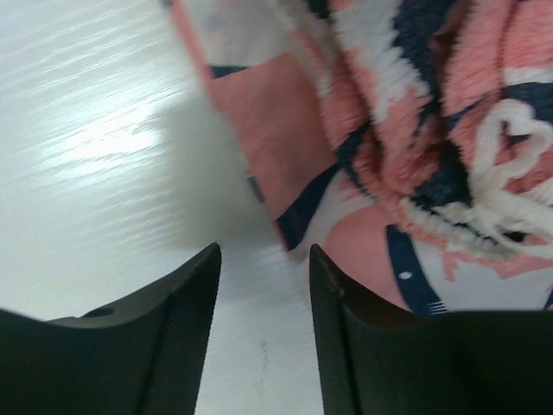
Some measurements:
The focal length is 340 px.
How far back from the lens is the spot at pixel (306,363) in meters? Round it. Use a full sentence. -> The depth at the spot at pixel (306,363) is 0.19 m.
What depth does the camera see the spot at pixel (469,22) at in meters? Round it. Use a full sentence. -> Looking through the camera, the spot at pixel (469,22) is about 0.10 m away.
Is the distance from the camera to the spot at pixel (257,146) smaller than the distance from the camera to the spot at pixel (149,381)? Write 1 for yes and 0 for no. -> 0
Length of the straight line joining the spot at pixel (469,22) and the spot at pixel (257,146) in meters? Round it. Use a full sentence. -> A straight line from the spot at pixel (469,22) to the spot at pixel (257,146) would be 0.08 m long.
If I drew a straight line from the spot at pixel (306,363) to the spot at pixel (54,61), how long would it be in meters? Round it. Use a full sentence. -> The distance separating the spot at pixel (306,363) and the spot at pixel (54,61) is roughly 0.18 m.
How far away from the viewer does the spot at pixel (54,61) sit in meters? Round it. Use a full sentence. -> The distance between the lens and the spot at pixel (54,61) is 0.12 m.
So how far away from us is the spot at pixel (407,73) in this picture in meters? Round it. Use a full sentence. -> The photo places the spot at pixel (407,73) at a depth of 0.10 m.
